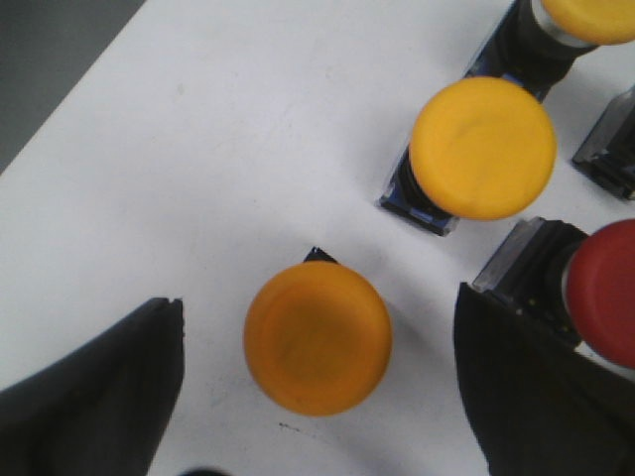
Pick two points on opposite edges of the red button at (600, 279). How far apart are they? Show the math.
True span ~ 3.2 cm
Edges: (600, 230), (600, 353)
Apparent span = 353 - 230 = 123 px
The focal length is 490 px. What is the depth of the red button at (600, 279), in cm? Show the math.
Depth = focal length * true span / apparent span = 490 * 3.2 / 123 = 12.7 cm
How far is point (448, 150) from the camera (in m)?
0.129
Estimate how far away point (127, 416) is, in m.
0.086
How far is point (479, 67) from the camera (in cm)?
18.4
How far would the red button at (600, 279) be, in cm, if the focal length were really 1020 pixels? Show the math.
Depth = focal length * true span / apparent span = 1020 * 3.2 / 123 = 26.5 cm
